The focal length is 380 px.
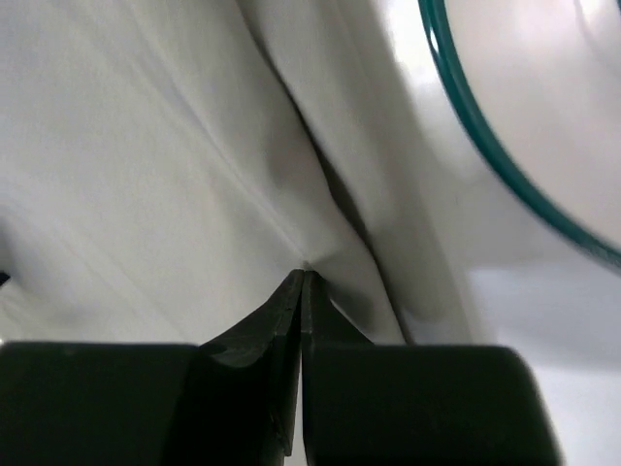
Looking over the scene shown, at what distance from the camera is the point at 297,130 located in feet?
0.392

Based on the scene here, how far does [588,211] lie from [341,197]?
7.2cm

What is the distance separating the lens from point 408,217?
127 millimetres

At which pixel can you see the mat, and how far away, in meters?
(146, 146), 0.160 meters

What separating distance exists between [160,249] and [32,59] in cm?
9.7

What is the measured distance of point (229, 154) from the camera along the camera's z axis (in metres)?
0.127

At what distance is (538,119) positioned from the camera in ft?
0.326

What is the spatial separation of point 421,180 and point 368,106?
3.0 cm

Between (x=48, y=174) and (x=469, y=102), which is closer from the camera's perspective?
(x=469, y=102)

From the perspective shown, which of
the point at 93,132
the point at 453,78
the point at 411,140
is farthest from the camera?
the point at 93,132

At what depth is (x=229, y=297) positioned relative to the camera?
0.187 meters

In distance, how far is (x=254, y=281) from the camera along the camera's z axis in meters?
0.171

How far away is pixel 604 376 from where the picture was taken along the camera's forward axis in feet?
0.420

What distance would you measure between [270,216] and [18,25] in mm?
126

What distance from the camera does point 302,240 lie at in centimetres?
13.1

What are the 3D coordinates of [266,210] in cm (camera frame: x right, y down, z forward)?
(-1.9, -0.7, 14.0)

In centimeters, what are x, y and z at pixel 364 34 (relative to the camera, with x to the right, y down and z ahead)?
(1.3, -5.6, 10.8)
